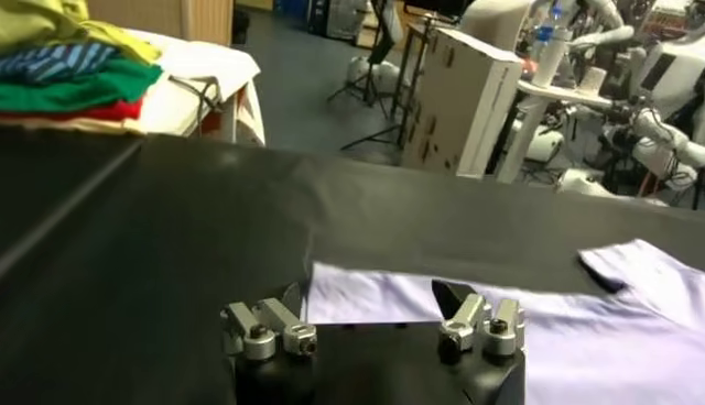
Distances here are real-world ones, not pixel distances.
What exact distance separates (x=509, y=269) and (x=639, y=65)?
203.2 cm

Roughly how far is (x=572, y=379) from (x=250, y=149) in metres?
0.461

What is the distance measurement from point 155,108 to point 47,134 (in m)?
0.152

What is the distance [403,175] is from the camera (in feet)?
1.775

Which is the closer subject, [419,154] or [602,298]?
[602,298]

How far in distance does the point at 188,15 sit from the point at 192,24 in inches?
2.12

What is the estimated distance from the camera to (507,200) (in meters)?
0.535

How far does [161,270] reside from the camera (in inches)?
12.48

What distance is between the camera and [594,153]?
10.710ft

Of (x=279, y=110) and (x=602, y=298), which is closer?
(x=602, y=298)

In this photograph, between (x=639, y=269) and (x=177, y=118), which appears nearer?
(x=639, y=269)

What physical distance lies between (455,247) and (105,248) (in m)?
0.358

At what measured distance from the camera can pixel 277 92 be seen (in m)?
3.193

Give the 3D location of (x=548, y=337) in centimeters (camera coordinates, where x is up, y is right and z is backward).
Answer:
(-12.2, 17.9, -32.9)

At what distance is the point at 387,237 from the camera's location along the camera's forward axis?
41.4 cm

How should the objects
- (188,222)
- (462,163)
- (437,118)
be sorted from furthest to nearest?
(437,118) → (462,163) → (188,222)

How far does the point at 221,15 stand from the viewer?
2.110 metres

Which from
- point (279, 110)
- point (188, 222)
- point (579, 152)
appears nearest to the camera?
point (188, 222)

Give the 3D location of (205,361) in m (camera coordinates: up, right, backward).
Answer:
(-0.112, -0.105, -0.256)

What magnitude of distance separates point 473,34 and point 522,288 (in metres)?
2.588

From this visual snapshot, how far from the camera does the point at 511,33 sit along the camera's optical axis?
2.150 meters

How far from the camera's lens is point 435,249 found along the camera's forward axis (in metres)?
0.410

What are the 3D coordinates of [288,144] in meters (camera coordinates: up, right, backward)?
(0.389, -0.428, -2.380)
